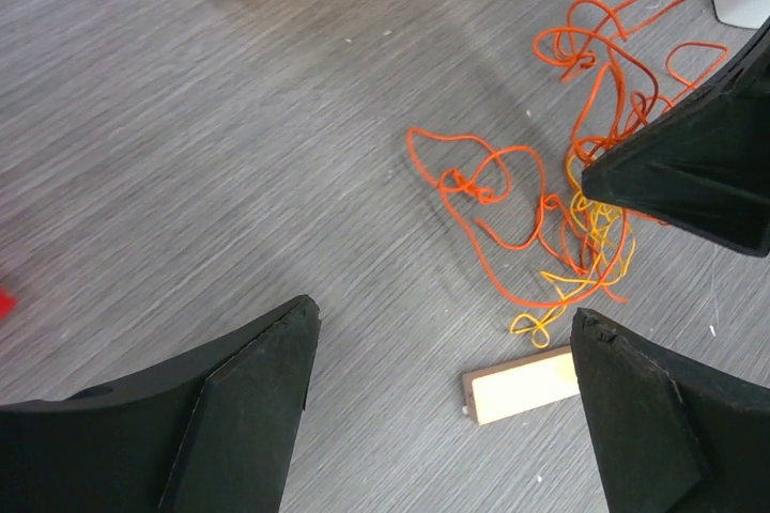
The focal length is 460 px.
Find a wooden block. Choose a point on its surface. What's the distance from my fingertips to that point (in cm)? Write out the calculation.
Where the fingertips would meet: at (443, 314), depth ~ 14.9 cm
Wooden block: at (524, 384), depth ~ 24.6 cm
Forward = object depth - fingertip depth = 24.6 - 14.9 = 9.7 cm
Right of the fingertips ~ 4.1 cm
Down from the fingertips ~ 4.9 cm
Straight-line distance = sqrt(forward**2 + right**2 + down**2) = sqrt(9.7**2 + 4.1**2 + 4.9**2) = 11.6 cm
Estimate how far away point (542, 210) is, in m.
0.271
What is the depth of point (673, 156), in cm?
18.1
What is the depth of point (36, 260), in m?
0.187
